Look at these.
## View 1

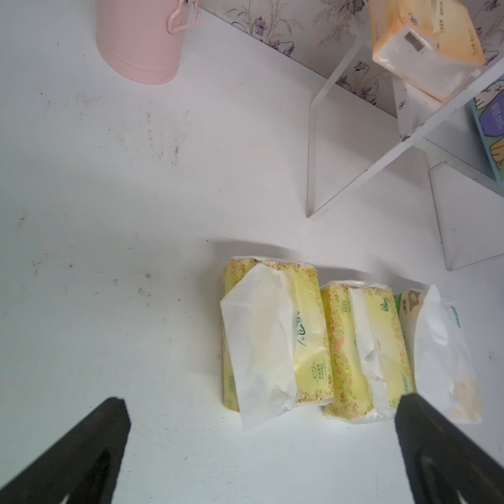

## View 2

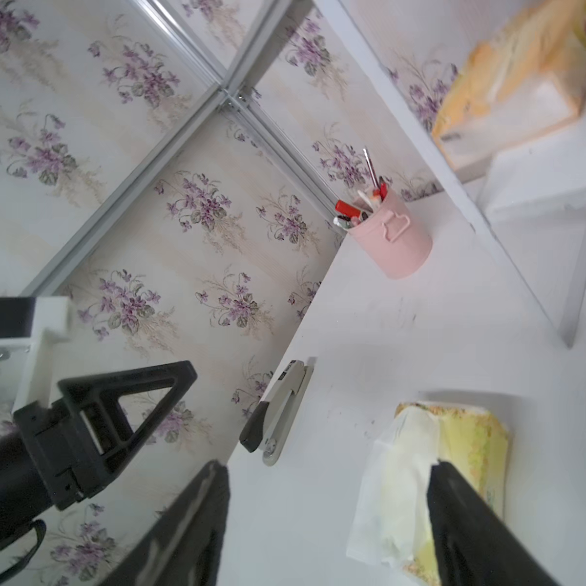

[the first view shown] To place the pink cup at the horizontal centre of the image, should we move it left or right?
right
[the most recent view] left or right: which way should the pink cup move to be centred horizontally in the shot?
left
